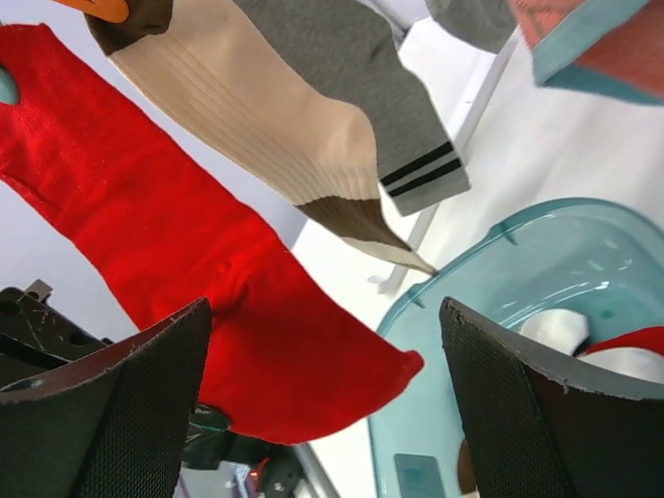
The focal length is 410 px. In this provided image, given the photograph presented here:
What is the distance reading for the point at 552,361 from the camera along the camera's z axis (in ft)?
0.290

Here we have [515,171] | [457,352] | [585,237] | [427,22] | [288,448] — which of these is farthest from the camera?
[427,22]

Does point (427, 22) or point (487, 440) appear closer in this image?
point (487, 440)

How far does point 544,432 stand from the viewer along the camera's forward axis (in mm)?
79

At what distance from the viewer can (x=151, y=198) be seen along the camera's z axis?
6.54 inches

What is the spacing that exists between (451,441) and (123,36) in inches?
14.50

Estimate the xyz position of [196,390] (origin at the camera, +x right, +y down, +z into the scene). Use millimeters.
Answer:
(-43, 46, 131)

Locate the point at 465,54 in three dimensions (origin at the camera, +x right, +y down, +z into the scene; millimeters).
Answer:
(204, -295, 608)

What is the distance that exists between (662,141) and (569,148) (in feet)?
0.255

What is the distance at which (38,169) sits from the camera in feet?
0.544

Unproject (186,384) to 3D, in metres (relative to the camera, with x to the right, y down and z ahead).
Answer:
(-0.043, 0.040, 0.121)

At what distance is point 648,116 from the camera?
13.71 inches

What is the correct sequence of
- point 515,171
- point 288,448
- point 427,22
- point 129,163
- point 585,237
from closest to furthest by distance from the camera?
point 129,163, point 585,237, point 515,171, point 288,448, point 427,22

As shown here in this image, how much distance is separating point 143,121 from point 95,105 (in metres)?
0.019

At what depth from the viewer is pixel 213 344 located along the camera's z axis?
6.02 inches

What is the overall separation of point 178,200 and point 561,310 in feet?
0.999

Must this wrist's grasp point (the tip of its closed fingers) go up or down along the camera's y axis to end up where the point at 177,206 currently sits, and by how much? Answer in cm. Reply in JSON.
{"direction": "up", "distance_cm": 3.8}

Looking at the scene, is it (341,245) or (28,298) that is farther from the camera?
(341,245)

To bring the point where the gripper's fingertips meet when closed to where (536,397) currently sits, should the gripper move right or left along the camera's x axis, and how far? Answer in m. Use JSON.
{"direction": "right", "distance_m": 0.044}

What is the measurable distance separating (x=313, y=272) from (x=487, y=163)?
33.5 centimetres

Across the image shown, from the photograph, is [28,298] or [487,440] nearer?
[487,440]

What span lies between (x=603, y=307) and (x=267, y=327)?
28.6 cm

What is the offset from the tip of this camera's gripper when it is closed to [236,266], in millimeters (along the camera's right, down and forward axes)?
(-34, -15, 7)

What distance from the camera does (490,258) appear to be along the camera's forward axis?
13.05 inches

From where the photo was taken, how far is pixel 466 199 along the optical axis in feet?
1.574

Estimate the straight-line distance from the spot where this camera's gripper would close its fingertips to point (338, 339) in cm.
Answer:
1.6

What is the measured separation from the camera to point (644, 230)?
0.236m
